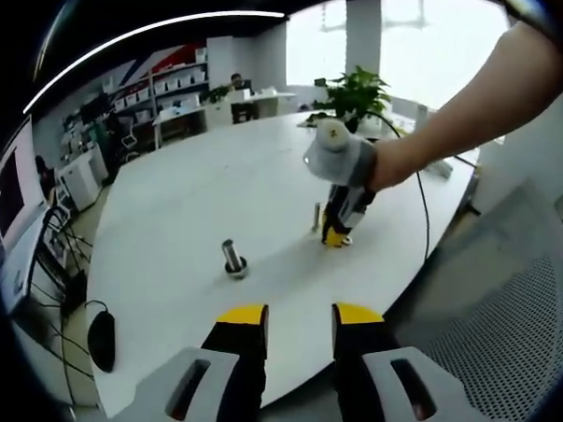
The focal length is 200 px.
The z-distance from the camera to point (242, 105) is 3.35 metres.
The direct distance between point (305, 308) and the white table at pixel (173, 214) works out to 0.37 metres.
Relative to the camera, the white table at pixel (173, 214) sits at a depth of 0.43 metres.
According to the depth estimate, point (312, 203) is 0.43 metres from the camera.
